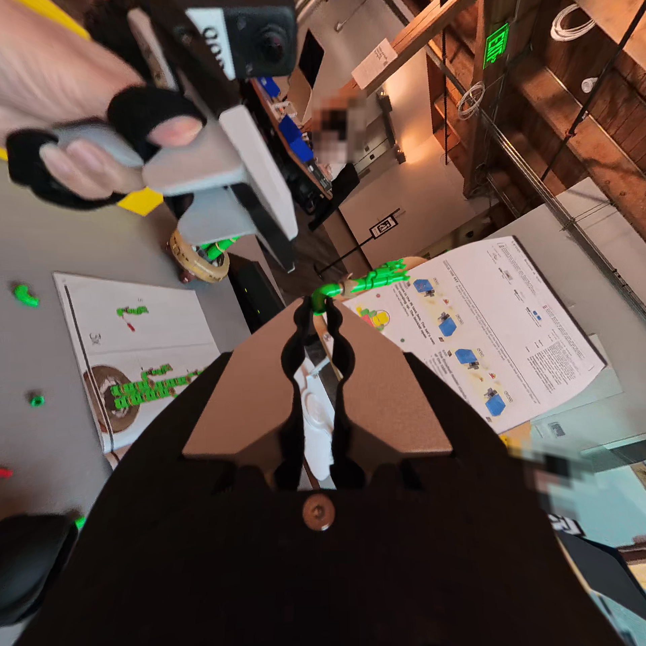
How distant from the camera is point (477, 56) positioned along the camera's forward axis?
3.277 meters

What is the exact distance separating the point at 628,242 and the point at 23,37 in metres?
5.134

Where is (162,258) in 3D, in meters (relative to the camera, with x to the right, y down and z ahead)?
(-0.253, -0.102, 0.427)

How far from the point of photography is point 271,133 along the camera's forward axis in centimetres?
212.2

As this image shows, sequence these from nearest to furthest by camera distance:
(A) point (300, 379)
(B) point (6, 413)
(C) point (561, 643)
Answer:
1. (C) point (561, 643)
2. (B) point (6, 413)
3. (A) point (300, 379)

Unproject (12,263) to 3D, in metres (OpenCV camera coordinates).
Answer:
(-0.301, -0.057, 0.263)

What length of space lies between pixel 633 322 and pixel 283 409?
4891mm

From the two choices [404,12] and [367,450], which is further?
[404,12]

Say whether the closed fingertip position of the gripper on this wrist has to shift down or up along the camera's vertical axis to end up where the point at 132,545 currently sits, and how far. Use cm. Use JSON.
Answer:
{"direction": "down", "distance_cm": 5.3}

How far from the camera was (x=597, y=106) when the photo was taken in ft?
9.631

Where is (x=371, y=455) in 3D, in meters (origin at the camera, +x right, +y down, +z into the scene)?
(0.012, 0.033, 0.068)

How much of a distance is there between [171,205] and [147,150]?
5.5 centimetres

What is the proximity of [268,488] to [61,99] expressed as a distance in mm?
176

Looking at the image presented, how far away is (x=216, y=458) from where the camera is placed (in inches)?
2.49

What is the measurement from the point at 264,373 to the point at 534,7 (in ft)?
16.163

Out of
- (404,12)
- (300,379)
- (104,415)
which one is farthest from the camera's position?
(404,12)

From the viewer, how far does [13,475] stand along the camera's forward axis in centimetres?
20.0

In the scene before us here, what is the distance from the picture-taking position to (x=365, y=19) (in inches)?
196.74

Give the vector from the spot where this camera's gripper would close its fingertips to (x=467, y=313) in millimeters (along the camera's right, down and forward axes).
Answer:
(236, -2, 287)

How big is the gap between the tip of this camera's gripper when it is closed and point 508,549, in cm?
12.4

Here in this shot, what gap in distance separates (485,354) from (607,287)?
4411 mm

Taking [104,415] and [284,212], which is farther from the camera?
[104,415]

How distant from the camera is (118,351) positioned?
30.2 centimetres

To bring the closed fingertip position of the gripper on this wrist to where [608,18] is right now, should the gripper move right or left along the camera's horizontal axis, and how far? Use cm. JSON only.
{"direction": "right", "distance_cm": 220.9}

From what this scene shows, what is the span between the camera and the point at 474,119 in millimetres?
4186

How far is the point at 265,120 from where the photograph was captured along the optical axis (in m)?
2.210
